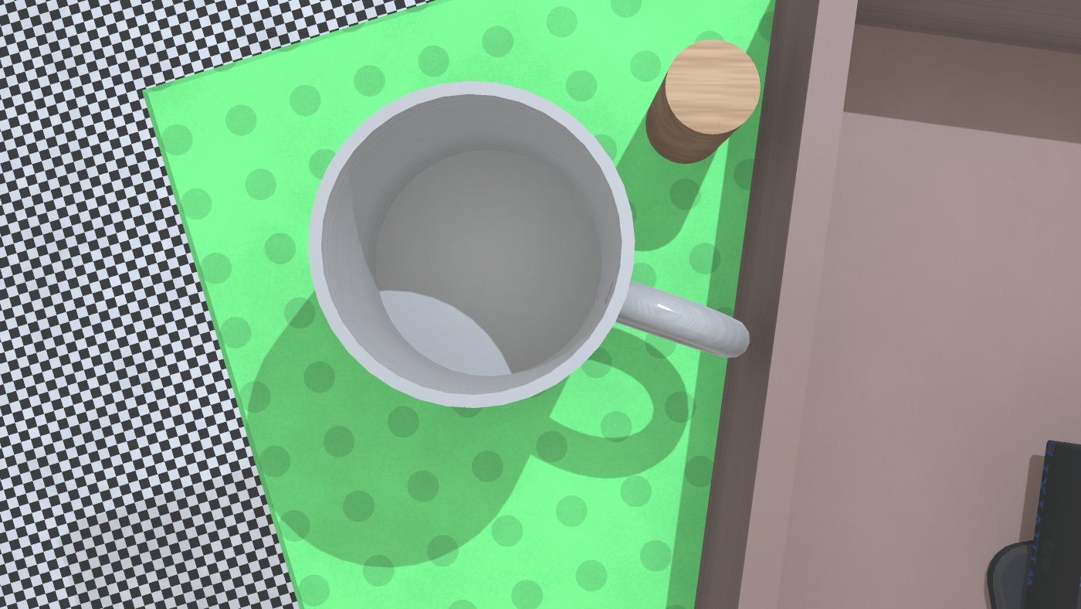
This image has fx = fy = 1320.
Prompt: Tell me the distance between the camera and the mug seen at (484, 249). Measure in centimetres.
Response: 39.9 centimetres

Prompt: Tell me the distance between the camera and the cylinder seen at (702, 100). Measure in centimetres.
Response: 33.9 centimetres

Prompt: Tell me the distance between the camera and the spot at pixel (300, 250). Measure in centimetres.
Response: 40.3 centimetres

Prompt: Tell me the distance between the camera and the spot at pixel (78, 450). Measure in centimetres.
Response: 116.0 centimetres

